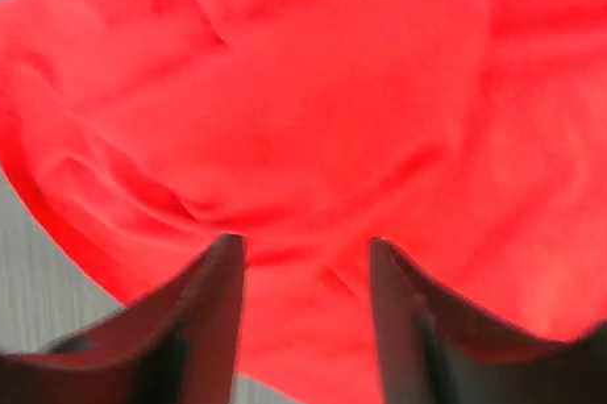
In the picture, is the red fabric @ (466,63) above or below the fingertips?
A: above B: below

A

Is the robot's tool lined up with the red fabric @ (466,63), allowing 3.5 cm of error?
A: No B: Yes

A

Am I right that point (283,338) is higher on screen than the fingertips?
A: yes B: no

B

